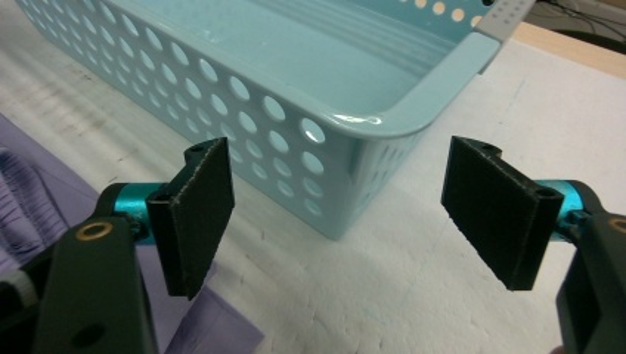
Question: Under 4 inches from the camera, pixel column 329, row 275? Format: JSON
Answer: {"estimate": false}

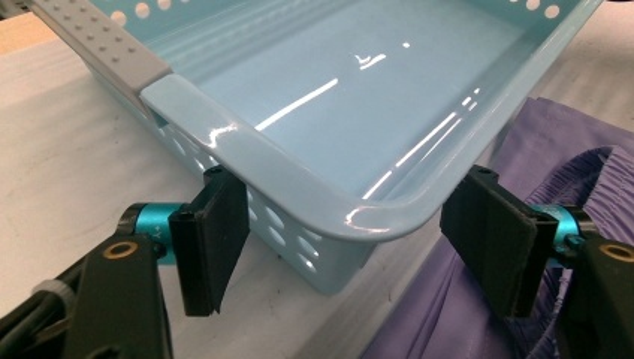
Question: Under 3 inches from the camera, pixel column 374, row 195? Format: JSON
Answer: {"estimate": false}

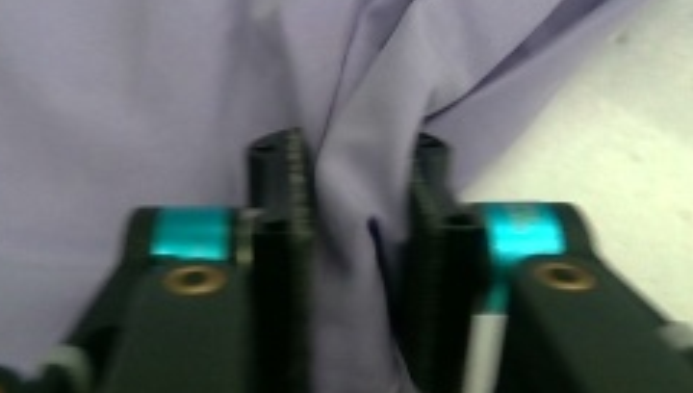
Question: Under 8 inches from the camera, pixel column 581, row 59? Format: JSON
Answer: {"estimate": true}

